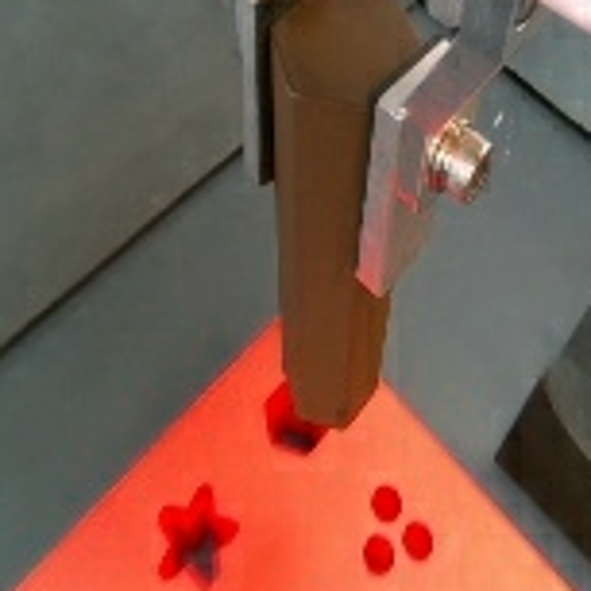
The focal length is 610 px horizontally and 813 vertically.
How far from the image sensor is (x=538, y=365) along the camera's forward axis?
0.394 metres

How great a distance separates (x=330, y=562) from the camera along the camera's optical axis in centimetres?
28.2

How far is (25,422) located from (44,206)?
102 millimetres

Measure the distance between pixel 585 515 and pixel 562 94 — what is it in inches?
10.94

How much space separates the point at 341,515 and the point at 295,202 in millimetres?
180

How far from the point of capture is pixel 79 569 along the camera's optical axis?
0.899ft

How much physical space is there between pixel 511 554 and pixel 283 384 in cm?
13.0

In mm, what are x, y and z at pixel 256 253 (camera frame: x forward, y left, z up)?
(424, 27, 22)

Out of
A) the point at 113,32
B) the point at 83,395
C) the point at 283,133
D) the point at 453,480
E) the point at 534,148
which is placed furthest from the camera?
the point at 534,148

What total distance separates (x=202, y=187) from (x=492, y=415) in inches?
9.26

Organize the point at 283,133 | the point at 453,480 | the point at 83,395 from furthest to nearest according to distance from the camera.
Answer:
1. the point at 83,395
2. the point at 453,480
3. the point at 283,133

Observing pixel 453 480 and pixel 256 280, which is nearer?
pixel 453 480

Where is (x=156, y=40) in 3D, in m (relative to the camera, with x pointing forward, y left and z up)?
(0.416, 0.095, 0.130)

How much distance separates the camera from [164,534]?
0.284 meters

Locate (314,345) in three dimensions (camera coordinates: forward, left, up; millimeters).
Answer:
(172, -5, -11)

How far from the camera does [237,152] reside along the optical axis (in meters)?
0.466

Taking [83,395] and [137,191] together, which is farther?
[137,191]

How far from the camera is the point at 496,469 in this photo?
0.360m

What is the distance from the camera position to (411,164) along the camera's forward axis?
0.117 m

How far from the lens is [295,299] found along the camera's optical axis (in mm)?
163

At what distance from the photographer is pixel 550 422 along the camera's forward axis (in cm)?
31.3

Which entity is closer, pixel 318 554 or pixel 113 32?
pixel 318 554

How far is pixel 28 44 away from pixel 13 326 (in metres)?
0.131
